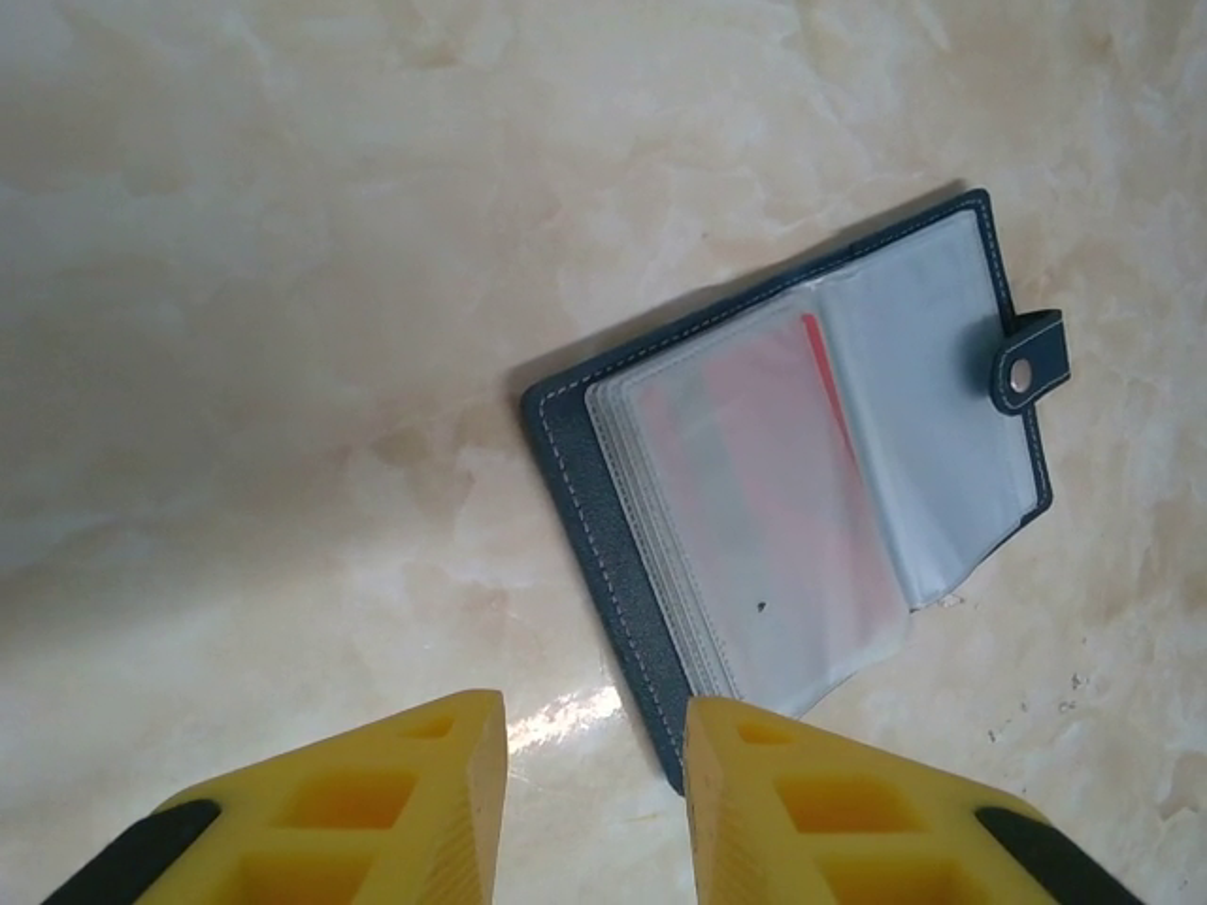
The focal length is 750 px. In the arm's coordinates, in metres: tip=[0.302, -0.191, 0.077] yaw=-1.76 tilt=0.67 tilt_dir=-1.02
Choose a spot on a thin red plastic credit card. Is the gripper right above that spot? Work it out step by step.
Thin red plastic credit card: pixel (745, 444)
Where the gripper would land: (437, 621)
Gap right in the picture ≈ 0.069 m
Gap up in the picture ≈ 0.037 m
Picture right, in the arm's axes = (cos(yaw), sin(yaw)) = (cos(-1.76), sin(-1.76)) = (-0.188, -0.982)
Picture up, in the arm's axes = (-sin(yaw), cos(yaw)) = (0.982, -0.188)
Move = gap right × picture right + gap up × picture up = 0.069 × (-0.188, -0.982) + 0.037 × (0.982, -0.188) = (0.023, -0.075) m
Target = tip + move = (0.302, -0.191) + (0.023, -0.075) = (0.325, -0.266) m
Distance to move = √(0.023² + (-0.075)²) = 0.078 m
Lined up (within 0.02 m)? 0.078 ≥ 0.02, so no
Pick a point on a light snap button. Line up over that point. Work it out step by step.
Light snap button: pixel (1025, 362)
Where the gripper would land: (437, 621)
Gap right in the picture ≈ 0.162 m
Gap up in the picture ≈ 0.059 m
Picture right, in the arm's axes = (cos(yaw), sin(yaw)) = (cos(-1.76), sin(-1.76)) = (-0.188, -0.982)
Picture up, in the arm's axes = (-sin(yaw), cos(yaw)) = (0.982, -0.188)
Move = gap right × picture right + gap up × picture up = 0.162 × (-0.188, -0.982) + 0.059 × (0.982, -0.188) = (0.027, -0.170) m
Target = tip + move = (0.302, -0.191) + (0.027, -0.170) = (0.329, -0.361) m
Distance to move = √(0.027² + (-0.170)²) = 0.172 m
Lined up to begin with (within 0.02 m)? 0.172 ≥ 0.02, so no
